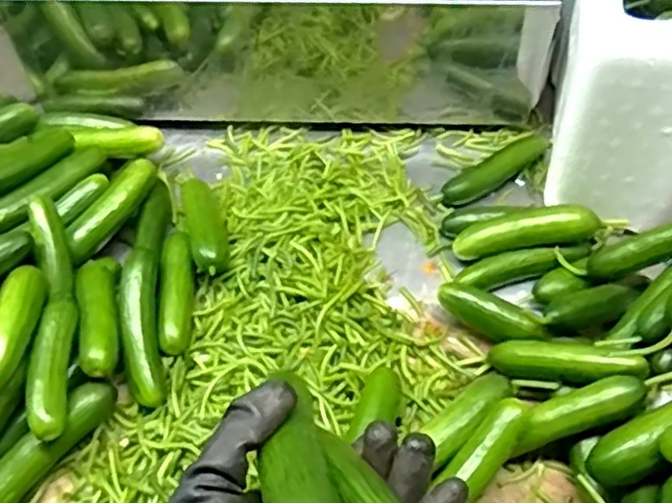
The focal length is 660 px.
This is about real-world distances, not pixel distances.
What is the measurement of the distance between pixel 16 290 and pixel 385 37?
0.51 m

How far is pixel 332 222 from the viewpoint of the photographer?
581mm

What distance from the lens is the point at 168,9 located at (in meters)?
0.70

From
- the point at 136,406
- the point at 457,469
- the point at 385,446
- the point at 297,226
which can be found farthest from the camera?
the point at 297,226

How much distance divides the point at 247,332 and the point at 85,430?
0.13 m

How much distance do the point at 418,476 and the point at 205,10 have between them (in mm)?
596

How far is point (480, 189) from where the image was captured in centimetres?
61.5

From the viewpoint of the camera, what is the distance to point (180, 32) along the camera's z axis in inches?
27.54

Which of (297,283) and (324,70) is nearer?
(297,283)

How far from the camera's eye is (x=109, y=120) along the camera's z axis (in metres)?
0.65

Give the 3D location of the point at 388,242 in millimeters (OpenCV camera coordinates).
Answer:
(47, -8, 590)

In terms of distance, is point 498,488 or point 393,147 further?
point 393,147

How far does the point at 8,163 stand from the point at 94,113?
126 millimetres

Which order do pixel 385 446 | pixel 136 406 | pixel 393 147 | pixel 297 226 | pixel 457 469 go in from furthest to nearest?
pixel 393 147 > pixel 297 226 > pixel 136 406 > pixel 457 469 > pixel 385 446

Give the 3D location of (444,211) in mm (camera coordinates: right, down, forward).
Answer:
(100, -37, 609)

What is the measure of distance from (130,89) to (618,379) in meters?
0.51

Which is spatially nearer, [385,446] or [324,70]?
[385,446]

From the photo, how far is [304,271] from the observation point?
54.2 cm

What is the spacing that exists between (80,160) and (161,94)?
138 mm

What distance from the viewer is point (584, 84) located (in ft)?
1.59

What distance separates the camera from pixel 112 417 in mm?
487

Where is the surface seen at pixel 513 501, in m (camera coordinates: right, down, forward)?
(0.123, 0.172, 0.456)

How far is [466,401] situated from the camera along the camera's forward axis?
46.6 centimetres
